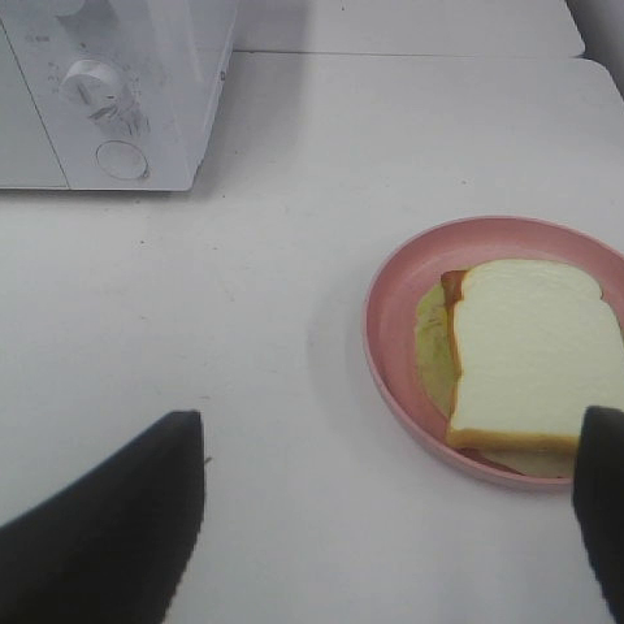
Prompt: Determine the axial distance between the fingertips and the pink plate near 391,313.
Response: 30.5 centimeters

